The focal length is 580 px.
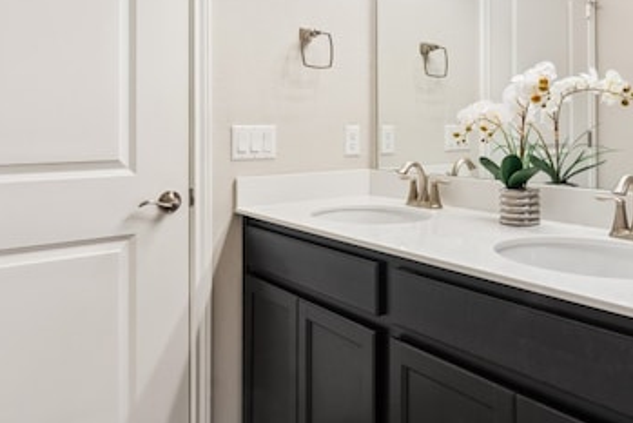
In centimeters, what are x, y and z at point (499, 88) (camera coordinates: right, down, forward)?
(60, -40, 179)

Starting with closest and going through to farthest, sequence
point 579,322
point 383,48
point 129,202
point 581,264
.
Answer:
point 579,322
point 581,264
point 129,202
point 383,48

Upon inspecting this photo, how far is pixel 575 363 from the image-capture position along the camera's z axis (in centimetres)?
94

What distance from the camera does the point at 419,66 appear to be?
81.1 inches

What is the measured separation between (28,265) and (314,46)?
1.10 meters

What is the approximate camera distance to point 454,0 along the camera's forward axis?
6.31 ft

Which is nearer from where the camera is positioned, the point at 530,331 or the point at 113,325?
the point at 530,331

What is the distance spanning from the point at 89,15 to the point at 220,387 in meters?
1.21

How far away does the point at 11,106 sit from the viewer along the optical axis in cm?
162

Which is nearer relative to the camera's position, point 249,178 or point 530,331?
point 530,331

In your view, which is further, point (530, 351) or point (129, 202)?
point (129, 202)

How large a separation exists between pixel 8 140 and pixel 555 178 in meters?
1.47

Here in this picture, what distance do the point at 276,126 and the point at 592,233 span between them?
1.10 metres

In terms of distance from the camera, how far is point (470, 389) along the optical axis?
116 cm

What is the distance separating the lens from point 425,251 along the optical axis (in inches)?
49.7

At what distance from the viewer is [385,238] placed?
141cm

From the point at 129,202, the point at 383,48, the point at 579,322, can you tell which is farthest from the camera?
the point at 383,48

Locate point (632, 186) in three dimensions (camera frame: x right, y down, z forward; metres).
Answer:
(0.75, -0.06, 1.27)

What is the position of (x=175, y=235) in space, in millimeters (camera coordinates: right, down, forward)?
(-416, 62, 1879)

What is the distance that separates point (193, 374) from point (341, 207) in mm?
687

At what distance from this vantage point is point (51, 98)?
1664mm

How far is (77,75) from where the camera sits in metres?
1.69

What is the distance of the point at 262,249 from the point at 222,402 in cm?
53
